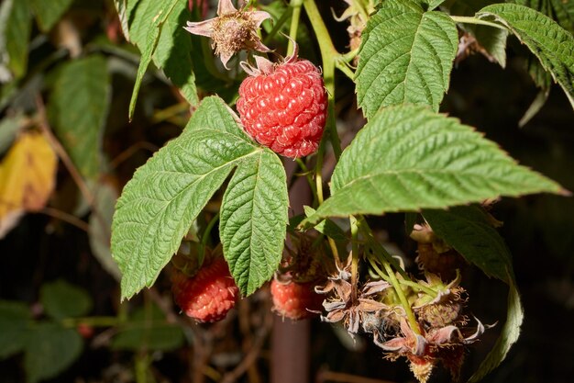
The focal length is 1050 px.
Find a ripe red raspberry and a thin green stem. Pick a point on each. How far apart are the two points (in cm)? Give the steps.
Ripe red raspberry: pixel (284, 106), depth ≈ 23.6 cm
Thin green stem: pixel (354, 256), depth ≈ 23.9 cm
Offset in the image plane ≈ 3.7 cm
Depth offset = 23.9 - 23.6 = 0.3 cm
Distance = √(offset in the image plane² + depth offset²) = √(3.7² + 0.3²) = 3.7 cm
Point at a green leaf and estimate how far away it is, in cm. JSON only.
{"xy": [423, 166], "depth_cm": 20.3}
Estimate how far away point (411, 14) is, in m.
0.241
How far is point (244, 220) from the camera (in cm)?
23.9
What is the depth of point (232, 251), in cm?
23.8
